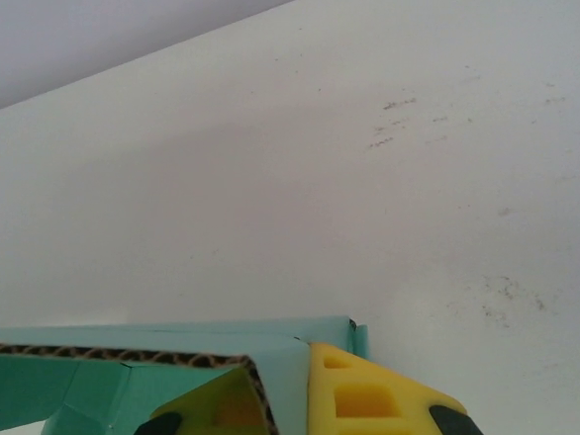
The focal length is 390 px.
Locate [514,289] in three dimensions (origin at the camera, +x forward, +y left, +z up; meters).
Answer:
(0.193, -0.113, -0.036)

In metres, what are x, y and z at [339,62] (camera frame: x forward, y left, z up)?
(0.285, -0.037, 0.114)

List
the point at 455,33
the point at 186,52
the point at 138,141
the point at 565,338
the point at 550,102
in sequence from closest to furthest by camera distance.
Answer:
the point at 565,338, the point at 550,102, the point at 455,33, the point at 138,141, the point at 186,52

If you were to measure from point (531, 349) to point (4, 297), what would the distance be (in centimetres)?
33.6

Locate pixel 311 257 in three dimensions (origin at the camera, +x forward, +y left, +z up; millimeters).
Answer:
(229, -13, -24)

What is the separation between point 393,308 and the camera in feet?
0.672

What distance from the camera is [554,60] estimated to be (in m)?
0.239

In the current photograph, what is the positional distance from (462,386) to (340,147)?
15.4 cm

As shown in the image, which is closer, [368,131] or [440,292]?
[440,292]

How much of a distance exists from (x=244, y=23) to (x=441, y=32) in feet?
0.530

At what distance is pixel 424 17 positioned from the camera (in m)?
0.282

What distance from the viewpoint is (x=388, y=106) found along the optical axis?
258mm

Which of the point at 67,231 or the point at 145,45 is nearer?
the point at 67,231

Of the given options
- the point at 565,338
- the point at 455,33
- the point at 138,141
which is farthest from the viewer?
the point at 138,141

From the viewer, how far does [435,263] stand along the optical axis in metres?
0.209

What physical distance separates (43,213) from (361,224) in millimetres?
248

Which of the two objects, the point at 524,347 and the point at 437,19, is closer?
the point at 524,347

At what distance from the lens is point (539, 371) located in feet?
0.578

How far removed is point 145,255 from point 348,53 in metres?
0.206

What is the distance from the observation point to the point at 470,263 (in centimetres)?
20.4

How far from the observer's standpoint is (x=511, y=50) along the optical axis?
0.821ft

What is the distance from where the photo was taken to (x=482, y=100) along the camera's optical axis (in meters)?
0.242

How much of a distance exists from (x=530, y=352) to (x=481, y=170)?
3.97 inches
